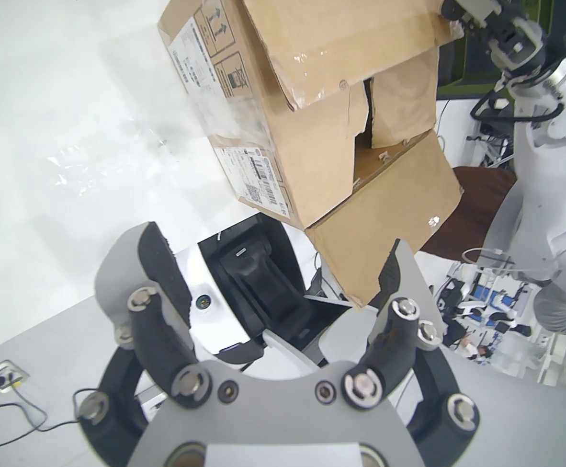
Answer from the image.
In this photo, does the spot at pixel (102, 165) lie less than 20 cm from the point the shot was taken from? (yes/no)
No
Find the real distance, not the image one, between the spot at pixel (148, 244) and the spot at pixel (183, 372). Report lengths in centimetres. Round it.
Roughly 6 cm in a straight line.
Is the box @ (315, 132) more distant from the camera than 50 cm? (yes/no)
No
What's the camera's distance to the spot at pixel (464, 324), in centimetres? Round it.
419 cm or so.
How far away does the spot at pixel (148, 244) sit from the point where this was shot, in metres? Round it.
Maybe 0.10 m.
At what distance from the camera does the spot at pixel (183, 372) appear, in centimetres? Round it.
Its depth is about 6 cm.
